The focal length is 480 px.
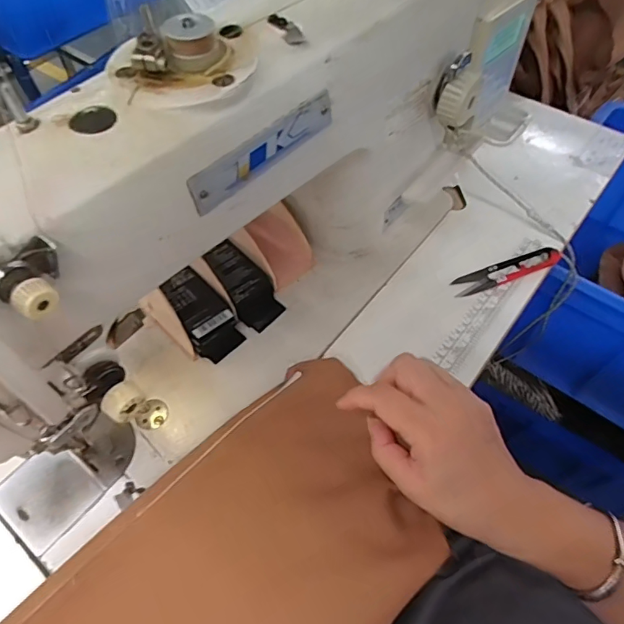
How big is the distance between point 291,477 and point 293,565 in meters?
0.053

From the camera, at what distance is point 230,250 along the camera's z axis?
0.432 metres

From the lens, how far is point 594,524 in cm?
31.7

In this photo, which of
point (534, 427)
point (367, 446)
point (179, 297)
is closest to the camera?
point (367, 446)

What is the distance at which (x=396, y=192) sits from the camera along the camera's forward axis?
429 mm

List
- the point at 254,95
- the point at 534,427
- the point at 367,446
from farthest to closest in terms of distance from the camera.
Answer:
the point at 534,427, the point at 367,446, the point at 254,95

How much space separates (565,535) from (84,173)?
347 millimetres

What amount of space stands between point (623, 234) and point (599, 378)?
1.102 feet

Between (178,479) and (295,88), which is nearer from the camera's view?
(295,88)

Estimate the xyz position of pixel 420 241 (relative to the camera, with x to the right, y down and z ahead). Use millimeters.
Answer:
(104, -67, 464)

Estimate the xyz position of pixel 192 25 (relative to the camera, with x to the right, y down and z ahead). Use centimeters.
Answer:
(-5.9, -14.1, 23.9)

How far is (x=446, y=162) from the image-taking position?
435 millimetres

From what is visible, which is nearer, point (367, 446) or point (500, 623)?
point (367, 446)

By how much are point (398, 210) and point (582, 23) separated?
1.423 ft

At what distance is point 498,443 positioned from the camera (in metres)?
0.329

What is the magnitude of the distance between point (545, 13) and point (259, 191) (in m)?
0.546

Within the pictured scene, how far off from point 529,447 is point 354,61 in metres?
0.767

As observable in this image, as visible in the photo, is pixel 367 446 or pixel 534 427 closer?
pixel 367 446

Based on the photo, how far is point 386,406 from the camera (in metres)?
0.317

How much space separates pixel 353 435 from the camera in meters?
0.354

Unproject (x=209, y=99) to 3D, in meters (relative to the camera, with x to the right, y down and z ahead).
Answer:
(-0.050, -0.104, 0.237)

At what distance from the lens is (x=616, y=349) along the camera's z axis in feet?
1.795

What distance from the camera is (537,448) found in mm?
842
